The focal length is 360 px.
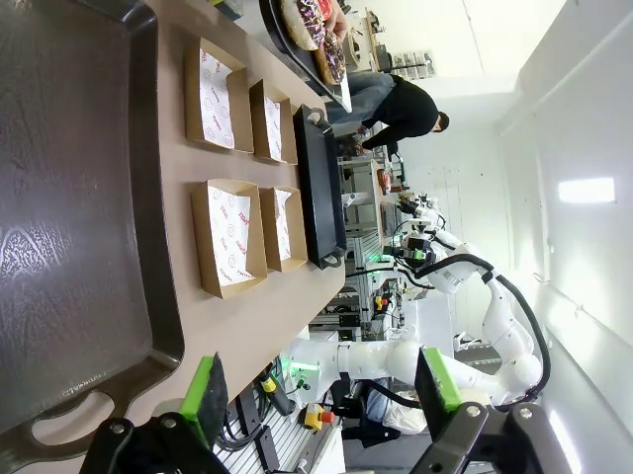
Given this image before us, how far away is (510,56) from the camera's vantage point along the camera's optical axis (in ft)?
12.293

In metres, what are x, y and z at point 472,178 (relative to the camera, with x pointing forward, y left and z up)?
(4.626, -2.177, 0.887)

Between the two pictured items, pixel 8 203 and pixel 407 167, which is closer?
pixel 8 203

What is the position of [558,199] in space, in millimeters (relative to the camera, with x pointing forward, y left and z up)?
(3235, -2613, 452)

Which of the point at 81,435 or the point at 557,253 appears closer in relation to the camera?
the point at 81,435

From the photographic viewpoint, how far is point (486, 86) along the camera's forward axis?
4194mm

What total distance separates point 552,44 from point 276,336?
3.940m

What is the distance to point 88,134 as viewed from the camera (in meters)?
0.262

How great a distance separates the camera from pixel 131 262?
0.311 m

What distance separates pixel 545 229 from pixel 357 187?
2432 mm

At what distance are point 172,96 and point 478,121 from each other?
194.47 inches

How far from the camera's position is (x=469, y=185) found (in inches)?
183.41

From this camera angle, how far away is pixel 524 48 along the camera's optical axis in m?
3.513

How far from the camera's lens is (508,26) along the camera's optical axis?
3.383 m

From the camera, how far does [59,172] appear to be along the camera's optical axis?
0.234 metres

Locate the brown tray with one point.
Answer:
[69, 247]

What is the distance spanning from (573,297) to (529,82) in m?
2.565

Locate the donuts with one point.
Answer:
[306,11]

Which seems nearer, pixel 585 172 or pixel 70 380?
pixel 70 380
